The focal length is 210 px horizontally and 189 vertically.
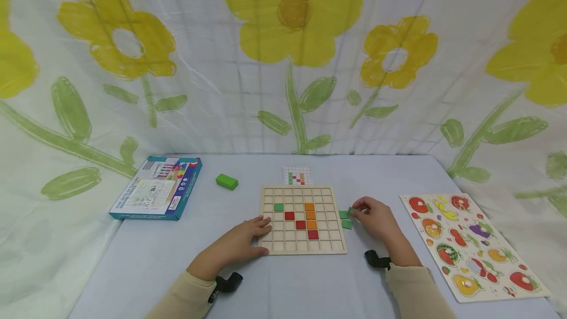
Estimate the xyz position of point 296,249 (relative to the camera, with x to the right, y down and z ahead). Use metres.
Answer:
(0.025, 0.245, 0.518)

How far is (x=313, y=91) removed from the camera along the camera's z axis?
21.98 inches

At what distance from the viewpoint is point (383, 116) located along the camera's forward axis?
644mm

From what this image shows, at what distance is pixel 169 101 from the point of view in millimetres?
559

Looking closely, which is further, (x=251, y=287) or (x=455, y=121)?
(x=455, y=121)

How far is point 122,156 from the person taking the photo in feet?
1.882

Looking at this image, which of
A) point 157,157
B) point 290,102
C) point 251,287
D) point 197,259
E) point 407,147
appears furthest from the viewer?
point 407,147

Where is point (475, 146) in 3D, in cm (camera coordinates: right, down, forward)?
(56.0, -4.5, 62.1)

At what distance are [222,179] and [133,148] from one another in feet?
0.882

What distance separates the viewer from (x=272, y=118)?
63.1 centimetres

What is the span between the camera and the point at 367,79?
548 mm

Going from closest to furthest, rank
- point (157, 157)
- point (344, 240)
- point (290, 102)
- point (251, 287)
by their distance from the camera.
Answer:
point (251, 287) < point (344, 240) < point (290, 102) < point (157, 157)

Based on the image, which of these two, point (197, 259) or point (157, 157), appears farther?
point (157, 157)

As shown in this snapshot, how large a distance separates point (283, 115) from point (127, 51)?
39.4 cm

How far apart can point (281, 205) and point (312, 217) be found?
95 mm

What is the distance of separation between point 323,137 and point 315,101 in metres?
0.148

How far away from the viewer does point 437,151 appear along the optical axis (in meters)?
0.756

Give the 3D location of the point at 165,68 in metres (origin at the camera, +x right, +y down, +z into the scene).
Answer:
(-0.288, -0.239, 0.496)

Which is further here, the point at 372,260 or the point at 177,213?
the point at 177,213

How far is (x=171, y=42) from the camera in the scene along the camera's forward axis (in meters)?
0.449

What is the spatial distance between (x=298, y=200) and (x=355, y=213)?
16.3 cm

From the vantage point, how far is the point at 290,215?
58.1 cm

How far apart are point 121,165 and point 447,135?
0.997 metres
